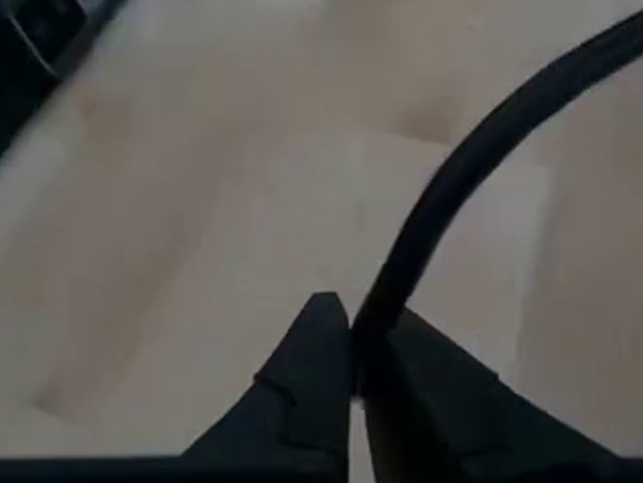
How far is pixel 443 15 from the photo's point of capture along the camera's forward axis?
31.4 centimetres

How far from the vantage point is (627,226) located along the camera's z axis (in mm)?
233

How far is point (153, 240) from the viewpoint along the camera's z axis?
0.260m

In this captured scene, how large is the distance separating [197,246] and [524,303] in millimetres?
121

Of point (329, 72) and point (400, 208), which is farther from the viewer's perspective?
point (329, 72)

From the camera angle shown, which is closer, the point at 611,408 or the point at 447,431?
the point at 447,431

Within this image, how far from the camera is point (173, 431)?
21.1 cm

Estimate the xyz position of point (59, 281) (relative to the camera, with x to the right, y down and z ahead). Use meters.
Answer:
(-0.102, 0.015, 0.254)

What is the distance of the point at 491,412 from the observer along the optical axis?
6.8 cm

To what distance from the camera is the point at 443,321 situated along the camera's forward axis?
0.726 feet

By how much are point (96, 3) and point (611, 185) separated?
27.3cm

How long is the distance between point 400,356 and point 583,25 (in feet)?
0.862

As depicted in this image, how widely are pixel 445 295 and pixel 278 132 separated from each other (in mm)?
107

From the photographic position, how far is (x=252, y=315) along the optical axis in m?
0.233

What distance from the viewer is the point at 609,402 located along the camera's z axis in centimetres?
19.8

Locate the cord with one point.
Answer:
[532, 96]

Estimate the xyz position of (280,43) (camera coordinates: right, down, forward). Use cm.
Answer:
(-2.0, -9.8, 32.1)

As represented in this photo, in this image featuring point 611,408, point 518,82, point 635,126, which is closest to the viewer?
point 611,408
